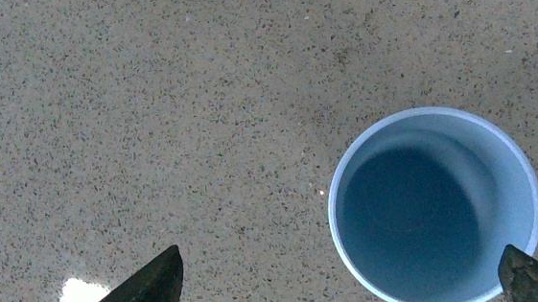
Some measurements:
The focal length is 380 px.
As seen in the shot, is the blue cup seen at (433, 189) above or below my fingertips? above
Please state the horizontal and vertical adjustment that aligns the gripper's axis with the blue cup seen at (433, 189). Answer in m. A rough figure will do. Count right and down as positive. [0.07, 0.06]
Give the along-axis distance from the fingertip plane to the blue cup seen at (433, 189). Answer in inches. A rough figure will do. 5
